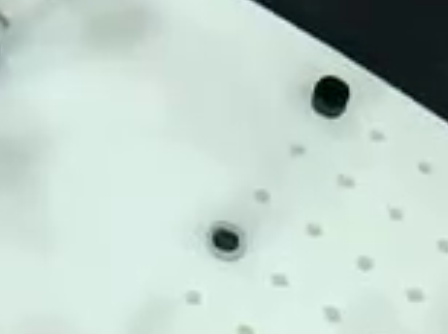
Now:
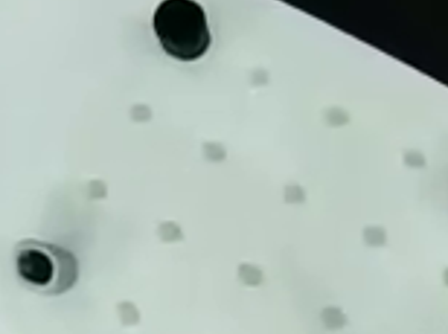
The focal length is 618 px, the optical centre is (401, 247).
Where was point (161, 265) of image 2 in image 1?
[305, 251]
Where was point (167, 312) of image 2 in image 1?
[306, 282]
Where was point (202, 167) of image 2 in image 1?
[336, 190]
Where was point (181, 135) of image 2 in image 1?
[324, 167]
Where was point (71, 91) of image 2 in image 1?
[246, 126]
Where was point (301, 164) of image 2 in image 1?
[401, 195]
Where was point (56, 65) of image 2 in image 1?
[235, 106]
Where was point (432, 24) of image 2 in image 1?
out of view
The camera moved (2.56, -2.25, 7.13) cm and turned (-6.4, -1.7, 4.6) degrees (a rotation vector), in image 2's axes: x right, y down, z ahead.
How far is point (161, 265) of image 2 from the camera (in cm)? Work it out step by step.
Match in image 1: (305, 251)
Lens distortion: too large to triangulate
Depth by eye ≈ 12.5 cm
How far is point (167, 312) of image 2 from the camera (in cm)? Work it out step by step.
Match in image 1: (306, 282)
Lens distortion: too large to triangulate
Depth by eye ≈ 12.4 cm
